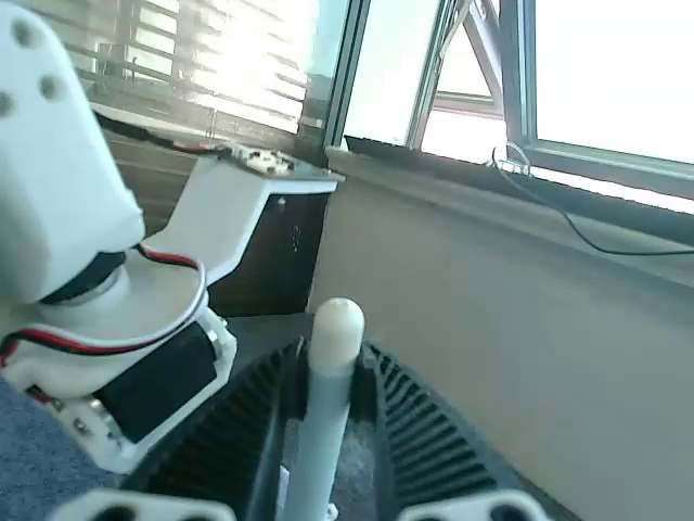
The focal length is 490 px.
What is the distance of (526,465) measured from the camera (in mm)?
519

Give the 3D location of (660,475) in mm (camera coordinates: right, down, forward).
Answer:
(263, 187, 425)

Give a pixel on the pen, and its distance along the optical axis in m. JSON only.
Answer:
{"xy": [333, 326], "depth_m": 0.120}

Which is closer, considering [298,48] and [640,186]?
[298,48]

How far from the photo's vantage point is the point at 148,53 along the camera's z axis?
21.77 inches

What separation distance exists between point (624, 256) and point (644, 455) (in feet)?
0.604

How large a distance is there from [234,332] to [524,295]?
1.281 ft

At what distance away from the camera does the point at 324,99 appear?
0.686 metres

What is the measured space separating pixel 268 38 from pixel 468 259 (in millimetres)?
374

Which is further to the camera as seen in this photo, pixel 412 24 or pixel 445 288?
pixel 412 24

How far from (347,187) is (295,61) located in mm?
180

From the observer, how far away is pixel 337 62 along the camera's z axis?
0.676 metres

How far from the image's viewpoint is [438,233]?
22.90 inches

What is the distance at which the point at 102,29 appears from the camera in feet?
1.720

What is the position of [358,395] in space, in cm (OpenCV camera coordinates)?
(0.0, 3.3, 12.1)

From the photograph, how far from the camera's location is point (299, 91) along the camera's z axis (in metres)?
0.663

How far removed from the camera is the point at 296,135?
0.678 m

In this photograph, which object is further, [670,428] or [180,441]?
[670,428]
